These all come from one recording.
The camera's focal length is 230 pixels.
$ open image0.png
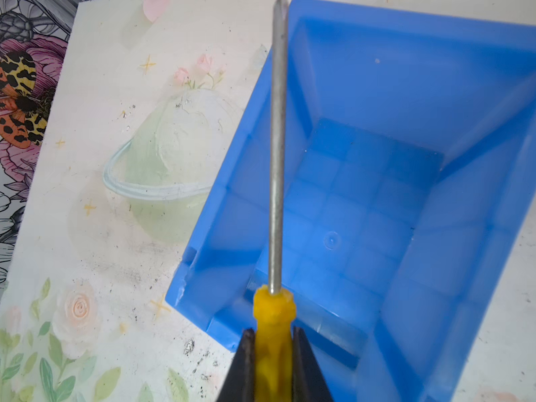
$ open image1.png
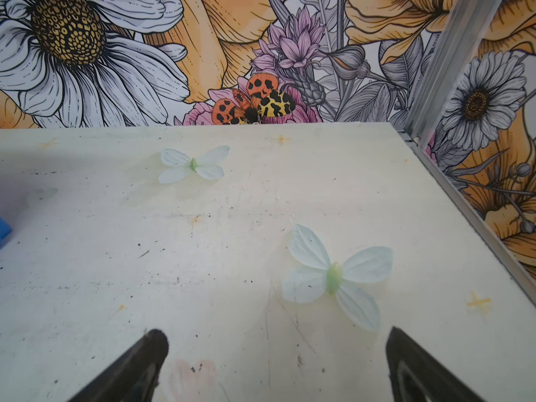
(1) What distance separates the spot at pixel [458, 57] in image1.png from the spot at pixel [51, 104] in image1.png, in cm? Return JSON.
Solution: {"estimate_cm": 66.5}
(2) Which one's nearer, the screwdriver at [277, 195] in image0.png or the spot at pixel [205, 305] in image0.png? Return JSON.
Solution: {"estimate": "screwdriver at [277, 195] in image0.png"}
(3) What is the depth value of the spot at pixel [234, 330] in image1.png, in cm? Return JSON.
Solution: {"estimate_cm": 17.6}
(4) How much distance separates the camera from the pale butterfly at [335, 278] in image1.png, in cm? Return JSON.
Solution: {"estimate_cm": 20.3}
